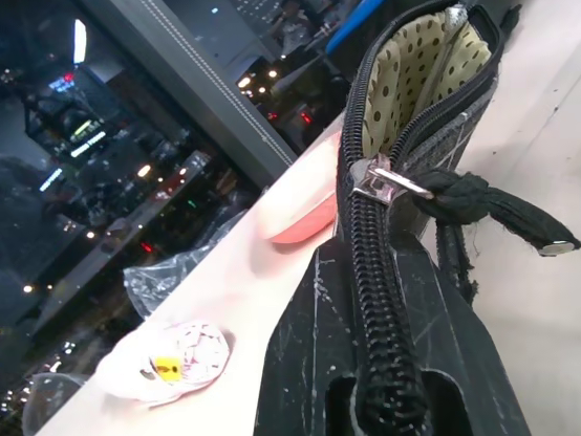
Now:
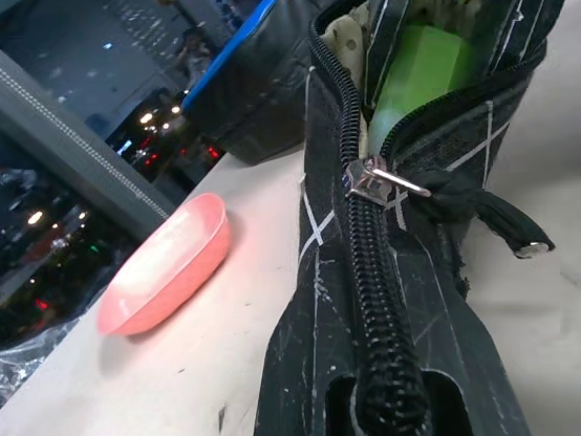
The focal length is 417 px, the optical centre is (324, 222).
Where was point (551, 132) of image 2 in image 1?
out of view
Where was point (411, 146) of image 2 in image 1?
on the gripper
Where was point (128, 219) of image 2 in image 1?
[251, 160]
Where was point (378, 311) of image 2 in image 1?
on the gripper
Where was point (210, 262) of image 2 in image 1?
hidden
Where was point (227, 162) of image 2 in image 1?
hidden
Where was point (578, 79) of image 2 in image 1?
out of view
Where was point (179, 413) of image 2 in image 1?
hidden
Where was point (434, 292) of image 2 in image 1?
on the gripper
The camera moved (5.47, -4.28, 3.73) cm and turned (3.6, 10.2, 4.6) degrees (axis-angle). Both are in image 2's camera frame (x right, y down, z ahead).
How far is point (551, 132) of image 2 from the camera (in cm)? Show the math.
Match in image 1: out of view, so can't triangulate
Estimated depth ≈ 19.9 cm
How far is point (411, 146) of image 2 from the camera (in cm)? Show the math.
Match in image 1: it moves with the camera, so can't triangulate
Estimated depth ≈ 9.6 cm
